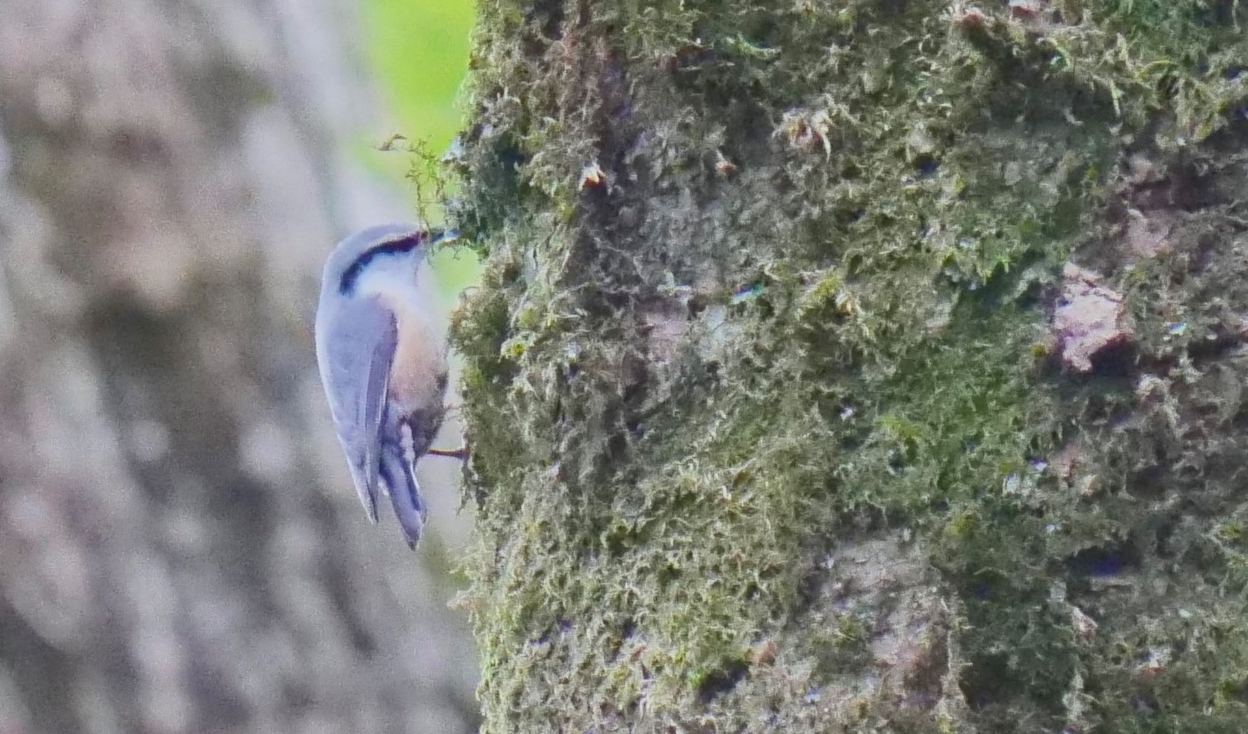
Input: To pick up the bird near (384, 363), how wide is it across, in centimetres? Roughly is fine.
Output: 5 cm wide.
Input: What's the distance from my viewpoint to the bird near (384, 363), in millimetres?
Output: About 607 mm.
